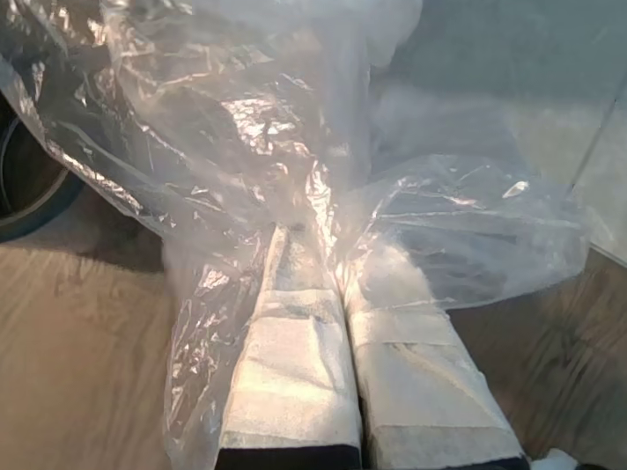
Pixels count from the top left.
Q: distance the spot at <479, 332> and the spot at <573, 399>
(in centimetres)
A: about 16.9 centimetres
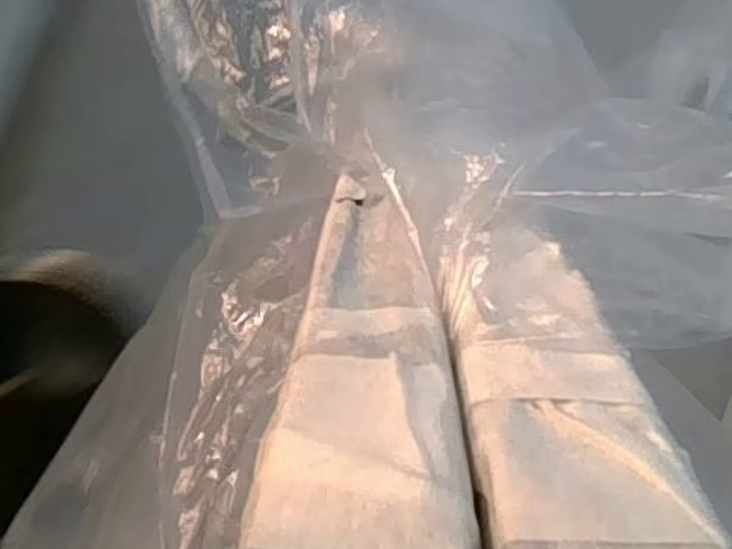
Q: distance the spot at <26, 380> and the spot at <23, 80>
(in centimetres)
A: about 63.4 centimetres
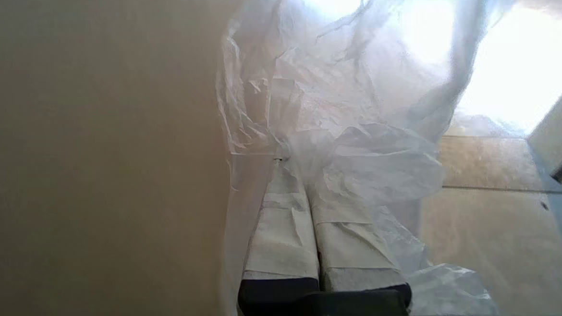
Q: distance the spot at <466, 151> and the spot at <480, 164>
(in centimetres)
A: about 7.0 centimetres
